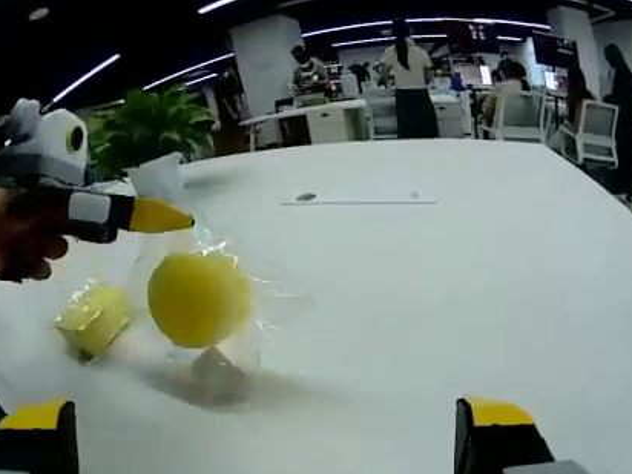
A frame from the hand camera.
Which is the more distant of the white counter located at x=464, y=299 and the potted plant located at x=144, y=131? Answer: I think the potted plant.
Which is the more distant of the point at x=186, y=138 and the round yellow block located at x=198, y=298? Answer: I think the point at x=186, y=138.
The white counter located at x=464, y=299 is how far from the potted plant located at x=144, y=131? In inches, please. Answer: Straight line: 30.3 in.
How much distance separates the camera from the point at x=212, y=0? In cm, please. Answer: It's about 323.9 cm away.
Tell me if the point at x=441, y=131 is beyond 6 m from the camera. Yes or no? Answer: No
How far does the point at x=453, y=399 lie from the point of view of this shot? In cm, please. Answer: Maybe 20.3 cm.
